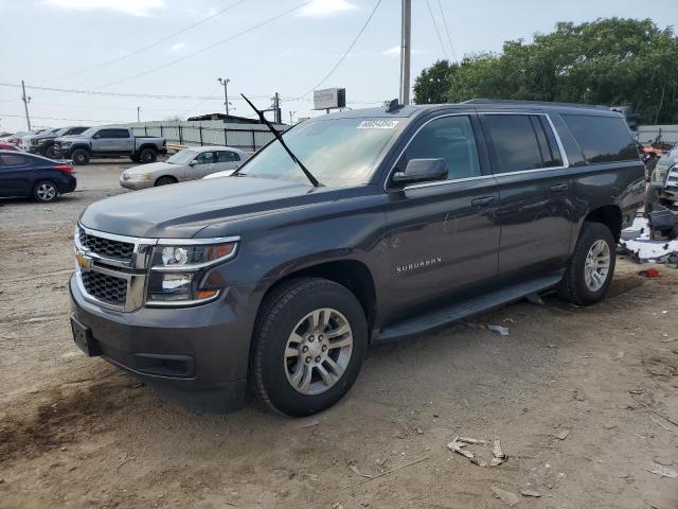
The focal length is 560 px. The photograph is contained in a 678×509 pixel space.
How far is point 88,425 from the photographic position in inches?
135

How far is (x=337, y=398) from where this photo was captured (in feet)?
11.7

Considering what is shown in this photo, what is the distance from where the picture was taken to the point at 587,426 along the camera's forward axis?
3.43 m

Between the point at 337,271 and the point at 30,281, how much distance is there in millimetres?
4885

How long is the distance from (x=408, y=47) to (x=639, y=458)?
50.1ft

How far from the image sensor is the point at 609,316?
548cm

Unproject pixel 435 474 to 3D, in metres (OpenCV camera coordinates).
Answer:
(0.51, 1.16, 2.95)

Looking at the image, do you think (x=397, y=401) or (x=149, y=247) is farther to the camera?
(x=397, y=401)

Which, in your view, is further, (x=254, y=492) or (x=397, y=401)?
(x=397, y=401)

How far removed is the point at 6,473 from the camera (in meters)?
2.96

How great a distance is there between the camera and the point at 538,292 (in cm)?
507

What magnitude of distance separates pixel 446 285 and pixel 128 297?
2231 millimetres

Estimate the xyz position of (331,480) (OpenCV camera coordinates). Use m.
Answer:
(-0.04, 1.18, 2.90)

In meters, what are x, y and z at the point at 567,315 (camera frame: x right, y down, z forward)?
(2.23, 0.59, 5.44)

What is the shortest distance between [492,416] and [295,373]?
1.29 m

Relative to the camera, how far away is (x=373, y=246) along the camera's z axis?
141 inches

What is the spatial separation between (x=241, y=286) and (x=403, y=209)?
133 centimetres

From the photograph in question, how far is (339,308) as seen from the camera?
3.42 meters

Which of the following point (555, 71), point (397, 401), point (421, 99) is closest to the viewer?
point (397, 401)

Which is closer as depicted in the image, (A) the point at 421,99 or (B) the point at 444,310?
(B) the point at 444,310

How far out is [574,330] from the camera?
5.05 meters

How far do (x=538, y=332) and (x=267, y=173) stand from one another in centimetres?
276

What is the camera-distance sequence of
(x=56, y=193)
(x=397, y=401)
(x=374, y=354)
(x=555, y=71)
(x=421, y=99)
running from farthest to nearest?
1. (x=421, y=99)
2. (x=555, y=71)
3. (x=56, y=193)
4. (x=374, y=354)
5. (x=397, y=401)
